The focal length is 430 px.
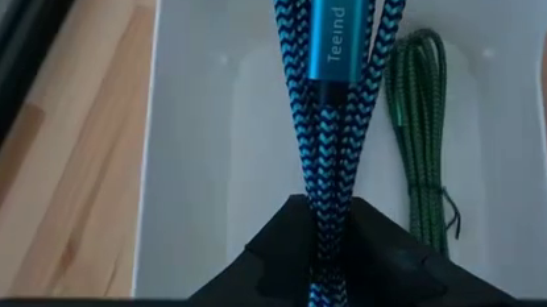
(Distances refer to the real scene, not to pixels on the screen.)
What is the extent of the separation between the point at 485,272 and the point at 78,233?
0.19 metres

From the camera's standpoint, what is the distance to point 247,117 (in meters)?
0.22

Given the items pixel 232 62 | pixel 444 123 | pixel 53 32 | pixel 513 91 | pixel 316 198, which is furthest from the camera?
pixel 53 32

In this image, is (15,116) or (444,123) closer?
(444,123)

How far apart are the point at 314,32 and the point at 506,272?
0.15 m

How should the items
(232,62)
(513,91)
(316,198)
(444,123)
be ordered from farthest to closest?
(232,62)
(444,123)
(513,91)
(316,198)

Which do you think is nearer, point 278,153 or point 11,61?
point 278,153

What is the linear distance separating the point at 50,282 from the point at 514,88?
23.1cm

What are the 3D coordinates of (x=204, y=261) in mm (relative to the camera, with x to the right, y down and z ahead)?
(-31, 49, 194)

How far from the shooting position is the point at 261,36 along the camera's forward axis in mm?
220

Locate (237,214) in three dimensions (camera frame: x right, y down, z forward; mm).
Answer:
(-17, 29, 208)

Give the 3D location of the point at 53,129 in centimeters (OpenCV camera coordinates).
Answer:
(-11.8, -1.3, 23.4)

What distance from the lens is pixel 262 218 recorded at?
0.20 metres

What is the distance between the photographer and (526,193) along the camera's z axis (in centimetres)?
15.7

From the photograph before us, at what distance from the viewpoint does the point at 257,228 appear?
204 mm

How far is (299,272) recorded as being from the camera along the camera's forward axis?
6.8cm

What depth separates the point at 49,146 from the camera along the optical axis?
0.761ft

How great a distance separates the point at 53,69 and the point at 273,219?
0.20 metres

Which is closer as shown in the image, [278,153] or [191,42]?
[191,42]

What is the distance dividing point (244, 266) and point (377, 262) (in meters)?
0.02

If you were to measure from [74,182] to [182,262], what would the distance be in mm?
94

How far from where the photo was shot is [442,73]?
196mm

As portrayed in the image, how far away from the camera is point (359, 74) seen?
82mm
